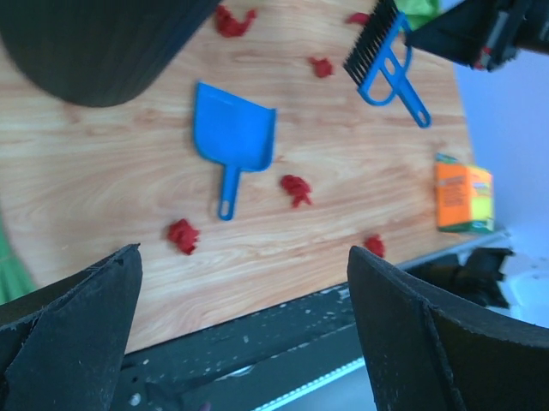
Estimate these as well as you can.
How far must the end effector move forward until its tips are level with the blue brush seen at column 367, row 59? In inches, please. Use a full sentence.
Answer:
The along-axis distance from the fingertips to the blue brush seen at column 367, row 59 works out to 11 inches.
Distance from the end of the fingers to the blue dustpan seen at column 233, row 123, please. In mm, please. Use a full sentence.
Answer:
The Euclidean distance from the gripper fingertips to the blue dustpan seen at column 233, row 123 is 394 millimeters.
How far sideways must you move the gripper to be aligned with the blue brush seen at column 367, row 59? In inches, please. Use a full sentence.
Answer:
The lateral move that lines the hand up with the blue brush seen at column 367, row 59 is 5 inches to the right.
